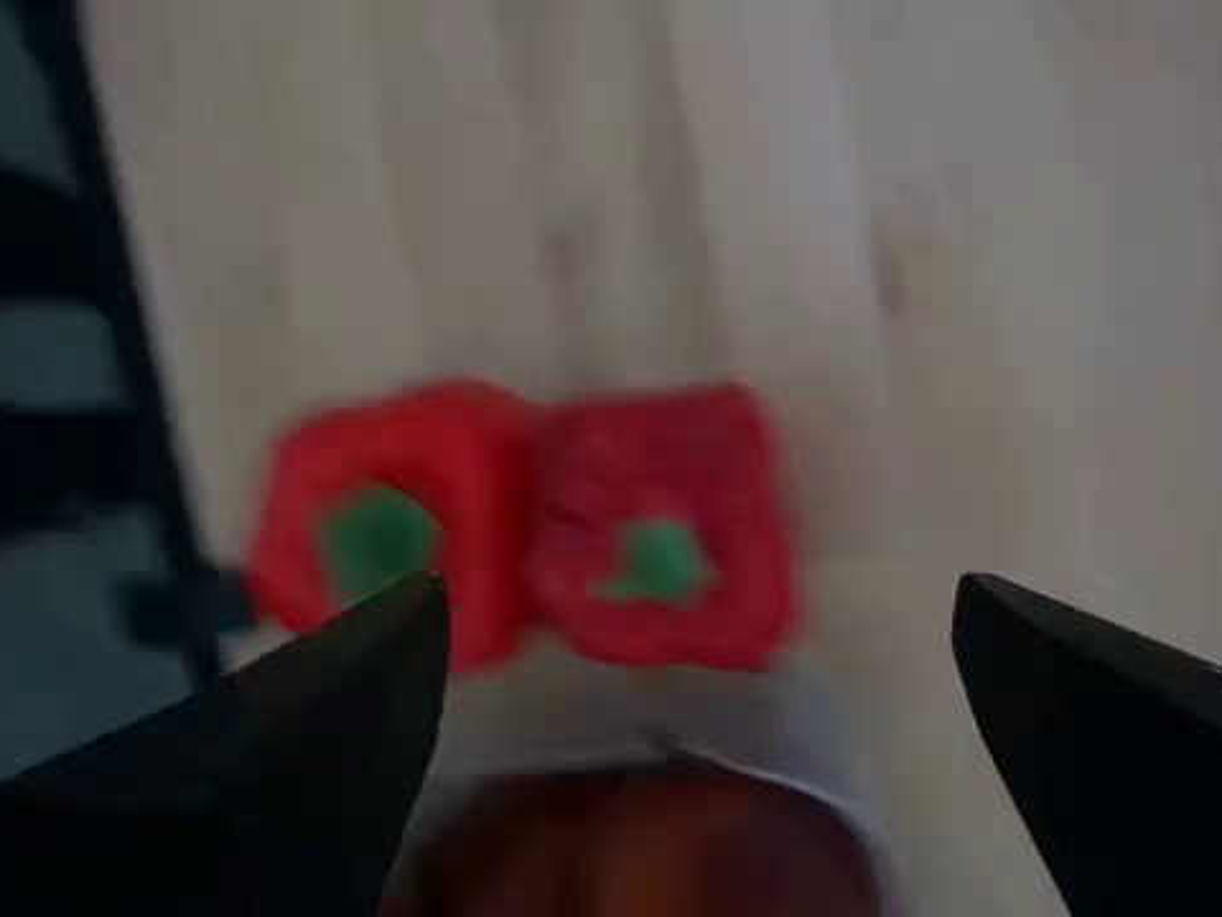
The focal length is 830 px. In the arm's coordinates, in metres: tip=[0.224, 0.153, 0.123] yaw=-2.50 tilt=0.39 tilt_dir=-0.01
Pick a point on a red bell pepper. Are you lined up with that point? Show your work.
Red bell pepper: pixel (663, 538)
Where the gripper would land: (785, 513)
Error right in the picture ~ -0.024 m
Error up in the picture ~ -0.006 m
Picture right, in the arm's axes = (cos(yaw), sin(yaw)) = (cos(-2.50), sin(-2.50)) = (-0.801, -0.598)
Picture up, in the arm's axes = (-sin(yaw), cos(yaw)) = (0.598, -0.801)
Move = error right * picture right + error up * picture up = -0.024 * (-0.801, -0.598) + (-0.006) * (0.598, -0.801) = (0.016, 0.019) m
Goal = tip + move = (0.224, 0.153) + (0.016, 0.019) = (0.240, 0.172) m
Distance to move = sqrt(0.016**2 + 0.019**2) = 0.025 m
Lined up (within 0.02 m)? 0.025 >= 0.02, so no
